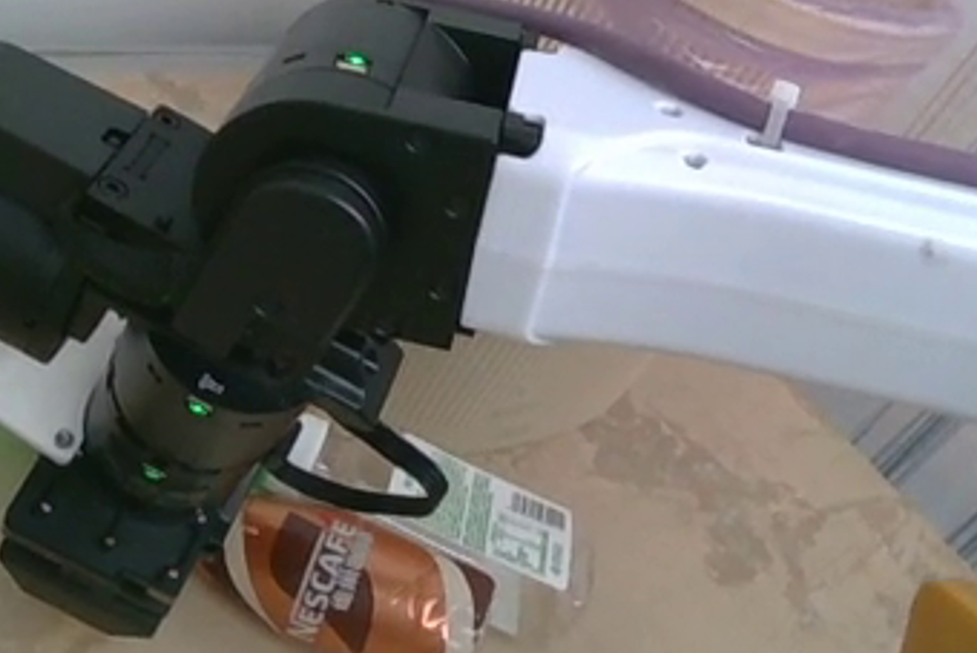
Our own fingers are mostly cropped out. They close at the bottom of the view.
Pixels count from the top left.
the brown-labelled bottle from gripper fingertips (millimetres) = 364
